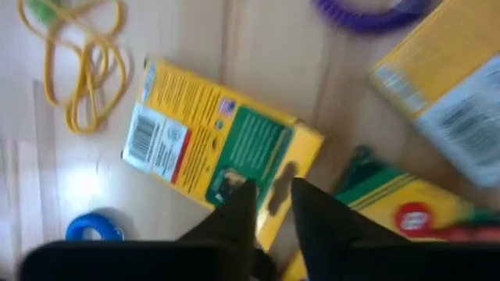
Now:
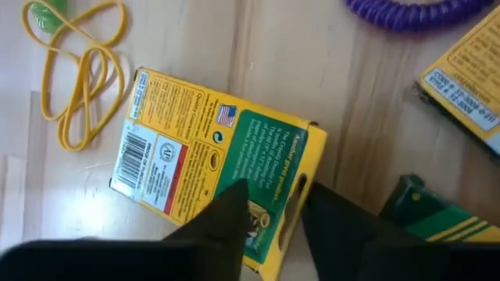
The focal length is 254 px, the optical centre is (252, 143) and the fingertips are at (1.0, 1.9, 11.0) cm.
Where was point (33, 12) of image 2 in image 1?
[28, 4]
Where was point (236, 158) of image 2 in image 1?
[233, 144]
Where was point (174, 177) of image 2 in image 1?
[180, 154]
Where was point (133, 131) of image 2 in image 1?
[143, 113]
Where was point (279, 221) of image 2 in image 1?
[267, 193]
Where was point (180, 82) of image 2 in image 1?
[186, 74]
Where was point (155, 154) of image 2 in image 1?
[163, 135]
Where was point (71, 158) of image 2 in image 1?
[81, 140]
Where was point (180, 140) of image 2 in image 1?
[186, 125]
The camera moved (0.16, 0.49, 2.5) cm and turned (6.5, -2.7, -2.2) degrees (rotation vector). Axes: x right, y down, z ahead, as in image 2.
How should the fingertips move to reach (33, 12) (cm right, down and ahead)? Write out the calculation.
In image 1: (28, 4)
Lens distortion: small
Corrected for the turn = (28, 4) rotated by (-6.5, 2.7, 2.2) degrees = (64, 36)
Shift in x = 64 - 33 = 31 px
Pixels from centre = 64 - 252 = -188 px
Depth = (focal length * move right - pixels from centre * move ahead) / shift = (254 * 0.16 - (-188) * 2.5) / 31 = (40.64 - (-470)) / 31 = 510.64 / 31 = 16.5 cm
Right of the camera = (x - centre x) * depth / focal length = (33 - 252) * 16.5 / 254 = -14.2 cm
Down from the camera = (y - centre y) * depth / focal length = (12 - 143) * 16.5 / 254 = -8.5 cm
From the fingertips = (right, down, depth) - fingertips = (-14.2, -8.5, 16.5) - (1.0, 1.9, 11.0) = (-15.2, -10.4, 5.5) cm
Is that point where the fingertips would close? no
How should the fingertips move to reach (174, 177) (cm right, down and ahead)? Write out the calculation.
In image 1: (180, 154)
Lens distortion: small
Corrected for the turn = (180, 154) rotated by (-6.5, 2.7, 2.2) degrees = (191, 180)
Shift in x = 191 - 174 = 17 px
Pixels from centre = 191 - 252 = -61 px
Depth = (focal length * move right - pixels from centre * move ahead) / shift = (254 * 0.16 - (-61) * 2.5) / 17 = (40.64 - (-152.5)) / 17 = 193.14 / 17 = 11.4 cm
Right of the camera = (x - centre x) * depth / focal length = (174 - 252) * 11.4 / 254 = -3.5 cm
Down from the camera = (y - centre y) * depth / focal length = (177 - 143) * 11.4 / 254 = 1.5 cm
From the fingertips = (right, down, depth) - fingertips = (-3.5, 1.5, 11.4) - (1.0, 1.9, 11.0) = (-4.5, -0.4, 0.4) cm
Is that point where the fingertips would close? maybe
